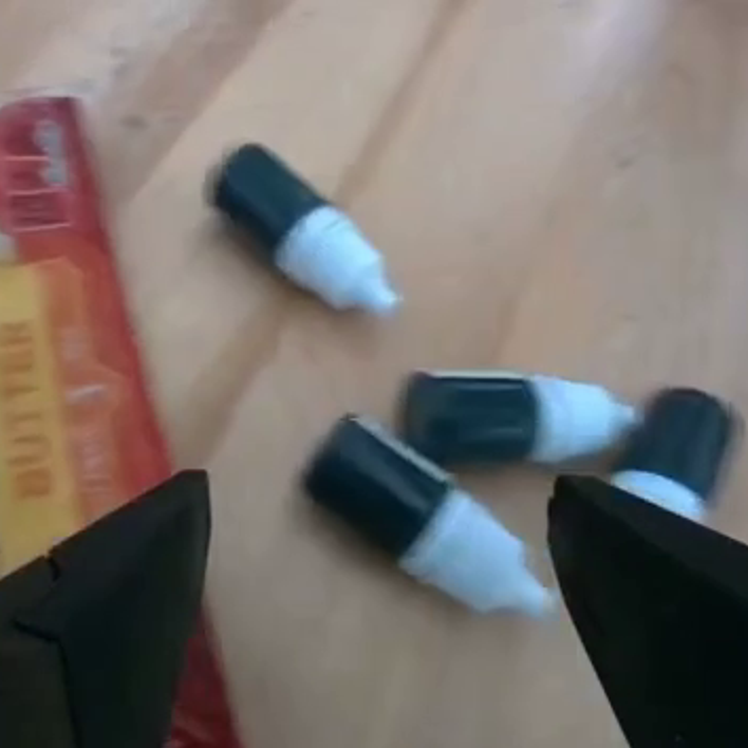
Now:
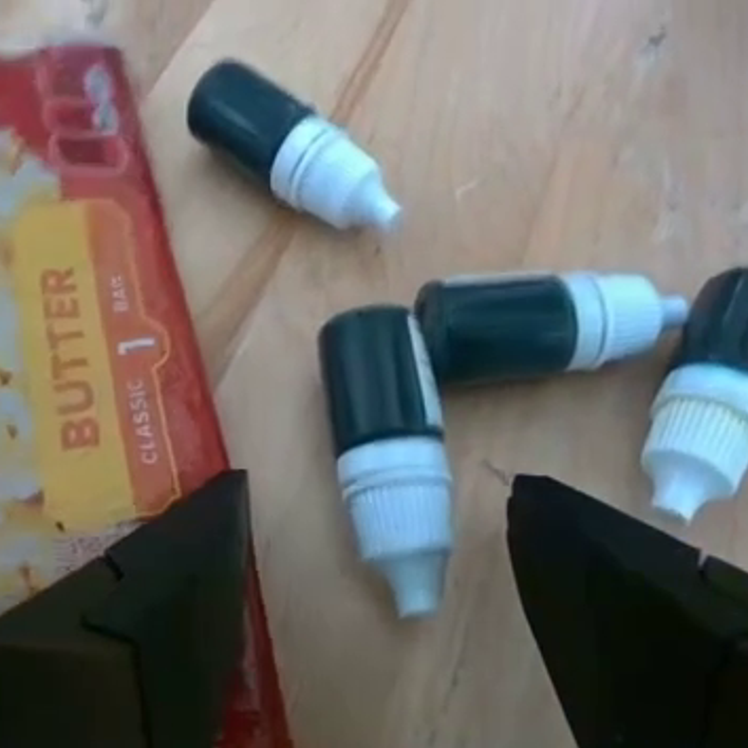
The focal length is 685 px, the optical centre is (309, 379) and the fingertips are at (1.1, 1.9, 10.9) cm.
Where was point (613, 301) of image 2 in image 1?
[574, 405]
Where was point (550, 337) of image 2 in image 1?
[518, 432]
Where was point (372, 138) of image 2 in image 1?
[374, 228]
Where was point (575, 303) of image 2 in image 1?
[542, 404]
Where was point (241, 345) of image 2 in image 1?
[241, 411]
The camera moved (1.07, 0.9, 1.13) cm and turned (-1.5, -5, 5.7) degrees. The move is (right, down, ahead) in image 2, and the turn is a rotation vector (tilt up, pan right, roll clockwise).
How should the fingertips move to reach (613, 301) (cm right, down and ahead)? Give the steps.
Match in image 1: (574, 405)
Lens distortion: small
Corrected for the turn = (574, 405) rotated by (1.5, 5, -5.7) degrees = (646, 357)
Disparity in y = 357 - 301 = 56 px
Pixels from centre = 357 - 379 = -22 px
Depth = (focal length × move down - pixels from centre × move ahead) / disparity = (685 × 0.9 - (-22) × 1.13) / 56 = (616.5 - (-24.86)) / 56 = 641.36 / 56 = 11.5 cm
Right of the camera = (x - centre x) × depth / focal length = (613 - 309) × 11.5 / 685 = 5.1 cm
Down from the camera = (y - centre y) × depth / focal length = (301 - 379) × 11.5 / 685 = -1.3 cm
Offset = (right, down, depth) - fingertips = (5.1, -1.3, 11.5) - (1.1, 1.9, 10.9) = (4.0, -3.2, 0.6) cm
Between the fingers? no
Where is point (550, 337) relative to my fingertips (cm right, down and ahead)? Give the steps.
Match in image 1: (518, 432)
Lens distortion: small
Corrected for the turn = (518, 432) rotated by (1.5, 5, -5.7) degrees = (588, 391)
Disparity in y = 391 - 337 = 54 px
Pixels from centre = 391 - 379 = 12 px
Depth = (focal length × move down - pixels from centre × move ahead) / disparity = (685 × 0.9 - 12 × 1.13) / 54 = (616.5 - 13.56) / 54 = 602.94 / 54 = 11.2 cm
Right of the camera = (x - centre x) × depth / focal length = (550 - 309) × 11.2 / 685 = 3.9 cm
Down from the camera = (y - centre y) × depth / focal length = (337 - 379) × 11.2 / 685 = -0.7 cm
Offset = (right, down, depth) - fingertips = (3.9, -0.7, 11.2) - (1.1, 1.9, 10.9) = (2.8, -2.6, 0.3) cm
Between the fingers? no
